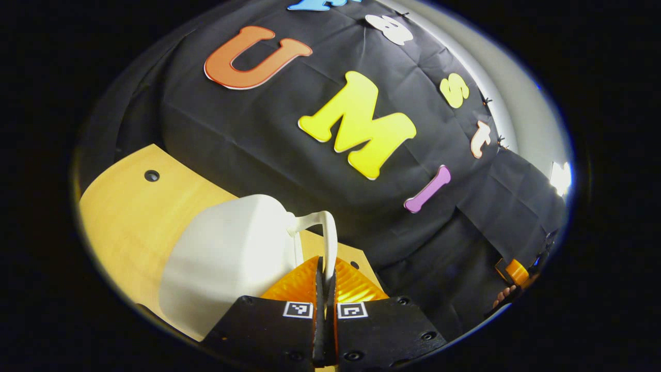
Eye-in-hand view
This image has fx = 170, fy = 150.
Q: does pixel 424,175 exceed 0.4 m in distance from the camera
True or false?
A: True
